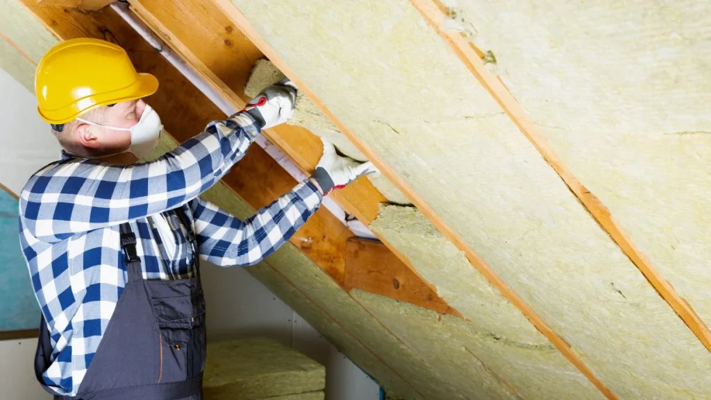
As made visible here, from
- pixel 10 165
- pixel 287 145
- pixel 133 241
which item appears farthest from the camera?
pixel 10 165

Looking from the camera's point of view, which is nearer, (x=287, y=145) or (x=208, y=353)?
(x=287, y=145)

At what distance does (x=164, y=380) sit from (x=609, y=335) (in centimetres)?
119

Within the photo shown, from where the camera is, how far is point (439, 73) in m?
1.18

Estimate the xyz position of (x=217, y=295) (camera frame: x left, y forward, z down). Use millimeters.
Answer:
(792, 3635, 550)

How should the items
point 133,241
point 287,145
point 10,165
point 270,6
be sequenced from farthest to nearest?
point 10,165, point 287,145, point 133,241, point 270,6

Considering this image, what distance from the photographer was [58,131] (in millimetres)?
1674

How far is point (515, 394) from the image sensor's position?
2645mm

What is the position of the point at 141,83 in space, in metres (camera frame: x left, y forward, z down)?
(0.58, 1.72, -0.32)

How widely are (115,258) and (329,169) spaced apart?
2.31 feet

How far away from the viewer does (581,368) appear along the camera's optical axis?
6.70 feet

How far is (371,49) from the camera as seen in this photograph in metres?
1.23

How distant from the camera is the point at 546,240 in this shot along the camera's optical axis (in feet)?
4.92

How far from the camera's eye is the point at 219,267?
3625 mm

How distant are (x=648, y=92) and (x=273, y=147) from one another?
1747 mm

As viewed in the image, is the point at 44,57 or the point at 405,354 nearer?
the point at 44,57

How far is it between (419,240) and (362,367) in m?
2.29

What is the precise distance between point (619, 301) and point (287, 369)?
193cm

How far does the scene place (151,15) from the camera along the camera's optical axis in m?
1.86

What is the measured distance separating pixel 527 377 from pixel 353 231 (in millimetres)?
900

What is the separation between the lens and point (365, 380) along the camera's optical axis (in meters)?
4.17

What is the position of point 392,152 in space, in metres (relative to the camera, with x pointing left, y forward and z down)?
(-0.10, 1.62, -0.12)
